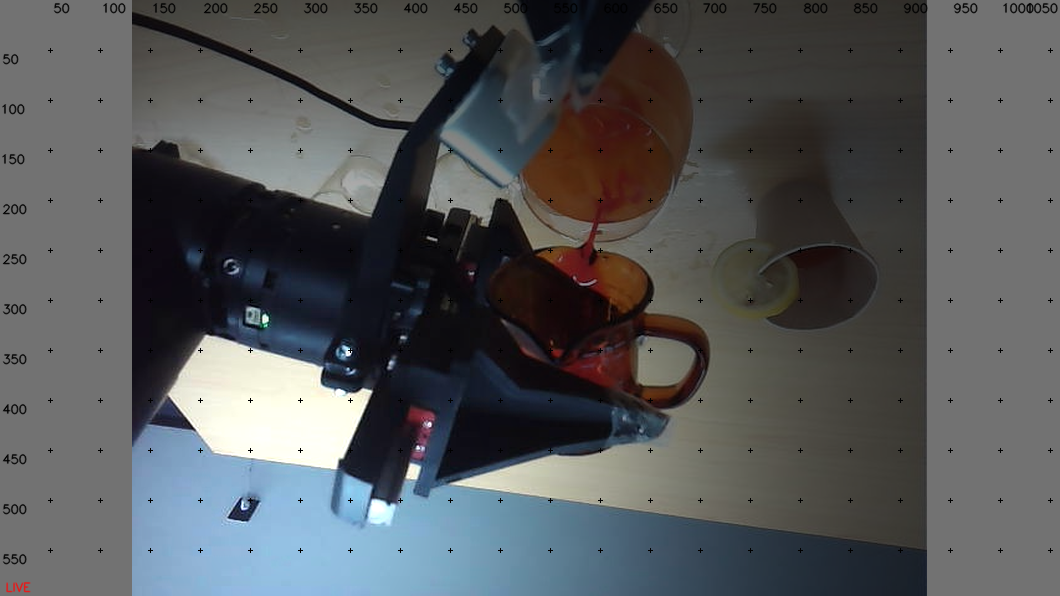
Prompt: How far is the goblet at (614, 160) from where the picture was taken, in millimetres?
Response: 238 mm

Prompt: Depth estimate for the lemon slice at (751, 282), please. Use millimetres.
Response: 368 mm

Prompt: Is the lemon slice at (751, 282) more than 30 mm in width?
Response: yes

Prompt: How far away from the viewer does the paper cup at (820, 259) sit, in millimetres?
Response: 415 mm

